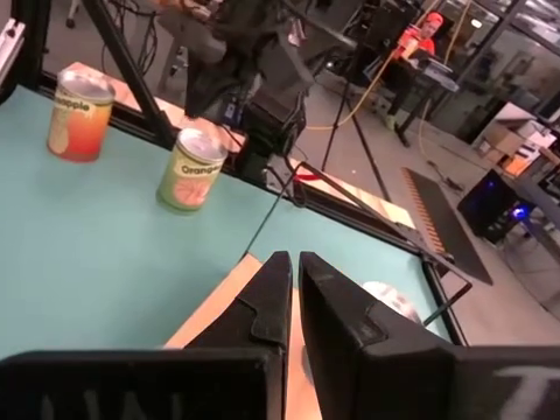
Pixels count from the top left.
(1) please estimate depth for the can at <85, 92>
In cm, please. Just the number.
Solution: 45.7
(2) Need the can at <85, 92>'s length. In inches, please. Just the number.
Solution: 4.3
